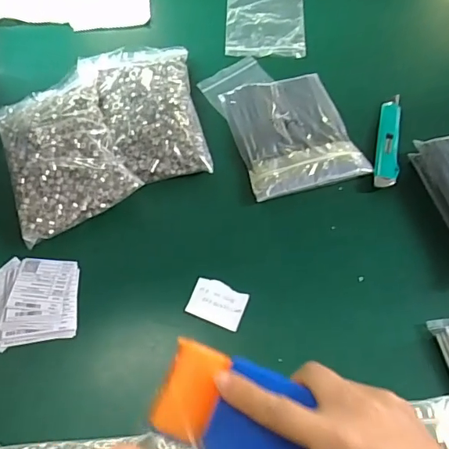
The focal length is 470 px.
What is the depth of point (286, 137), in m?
0.609
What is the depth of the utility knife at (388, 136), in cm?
61.6
